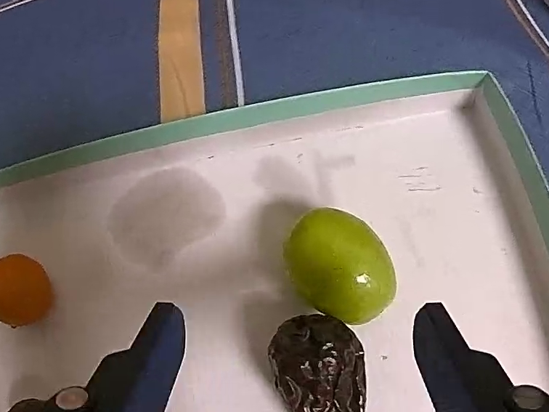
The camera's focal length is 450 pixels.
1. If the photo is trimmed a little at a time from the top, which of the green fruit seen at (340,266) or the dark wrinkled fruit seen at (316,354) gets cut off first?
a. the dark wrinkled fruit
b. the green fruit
b
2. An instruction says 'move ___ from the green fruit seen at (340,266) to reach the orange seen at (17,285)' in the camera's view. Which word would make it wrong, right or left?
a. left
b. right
b
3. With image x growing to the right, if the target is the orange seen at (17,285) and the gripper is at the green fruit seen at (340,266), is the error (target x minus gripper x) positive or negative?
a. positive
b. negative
b
